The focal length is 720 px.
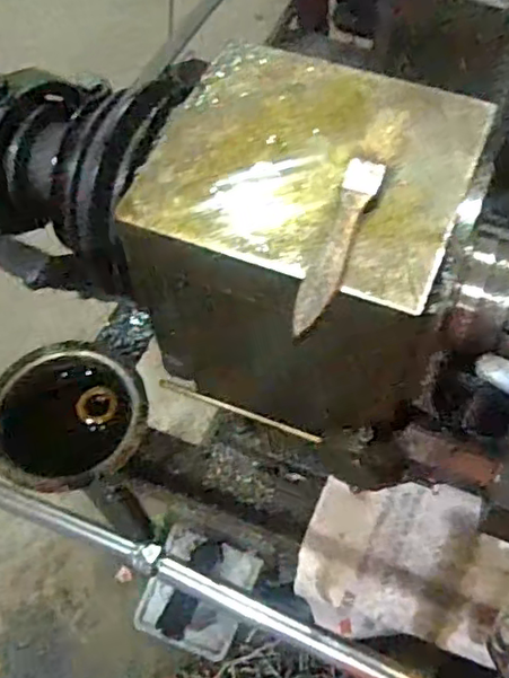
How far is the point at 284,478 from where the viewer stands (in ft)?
2.06

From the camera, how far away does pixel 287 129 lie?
41.3 centimetres

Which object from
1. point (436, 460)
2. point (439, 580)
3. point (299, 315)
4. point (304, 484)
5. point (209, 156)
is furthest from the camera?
point (304, 484)

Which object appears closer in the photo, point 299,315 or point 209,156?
point 299,315

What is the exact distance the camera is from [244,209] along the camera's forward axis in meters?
0.39

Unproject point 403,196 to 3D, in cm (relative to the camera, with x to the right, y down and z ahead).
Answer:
(8.1, -7.7, 38.5)

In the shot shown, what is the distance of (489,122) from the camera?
40.8 cm

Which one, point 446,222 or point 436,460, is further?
point 436,460

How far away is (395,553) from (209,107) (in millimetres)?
368

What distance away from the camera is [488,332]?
41.0 cm

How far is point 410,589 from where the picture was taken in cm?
57.5

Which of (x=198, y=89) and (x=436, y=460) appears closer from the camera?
(x=198, y=89)

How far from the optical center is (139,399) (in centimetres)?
60.9

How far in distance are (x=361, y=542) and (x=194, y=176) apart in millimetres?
333

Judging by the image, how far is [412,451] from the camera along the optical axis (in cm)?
50.1

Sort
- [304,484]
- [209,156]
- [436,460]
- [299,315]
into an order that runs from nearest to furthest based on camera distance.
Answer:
[299,315] → [209,156] → [436,460] → [304,484]

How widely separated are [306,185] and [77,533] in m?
0.26

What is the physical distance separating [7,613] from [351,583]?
90.7 cm

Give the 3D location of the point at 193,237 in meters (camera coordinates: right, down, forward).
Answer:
(-0.032, -0.053, 0.378)

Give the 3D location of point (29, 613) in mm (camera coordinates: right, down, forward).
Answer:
(-396, 485, 1276)

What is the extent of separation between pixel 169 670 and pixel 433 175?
3.453ft

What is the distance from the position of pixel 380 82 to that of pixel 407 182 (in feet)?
0.26

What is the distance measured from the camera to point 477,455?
1.621 feet
